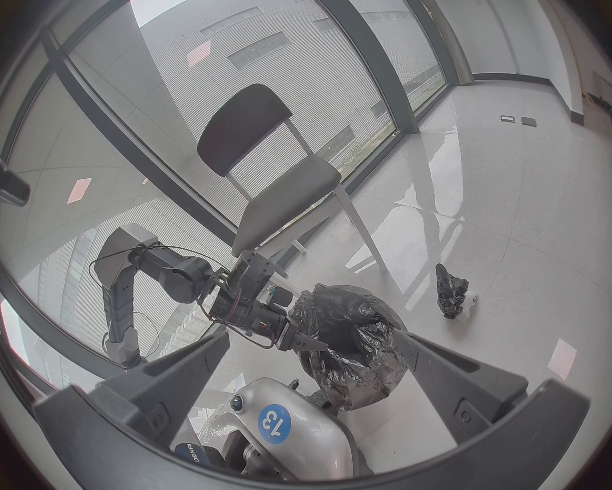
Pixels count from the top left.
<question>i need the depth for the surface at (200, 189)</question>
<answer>around 76.6 cm</answer>
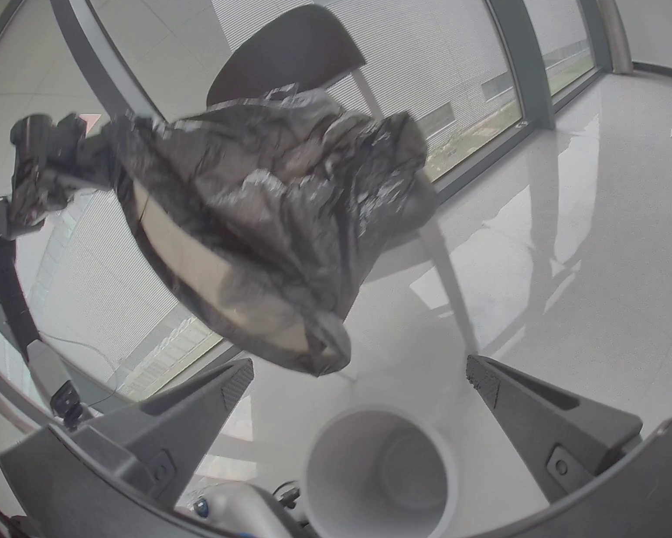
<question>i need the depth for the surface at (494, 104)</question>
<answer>around 74.5 cm</answer>
